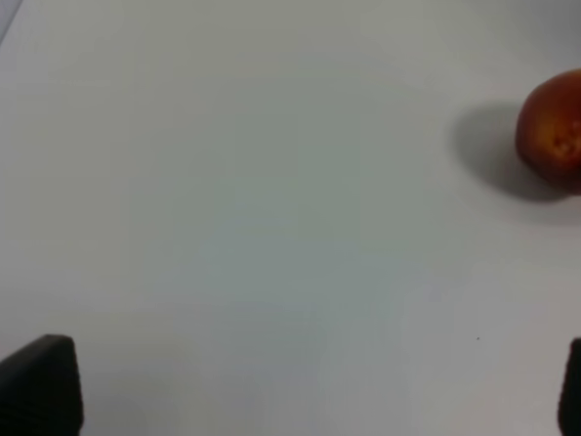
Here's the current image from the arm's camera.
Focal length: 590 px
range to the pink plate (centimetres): no pink plate in view
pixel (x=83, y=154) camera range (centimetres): 41.1
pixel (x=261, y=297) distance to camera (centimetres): 35.6
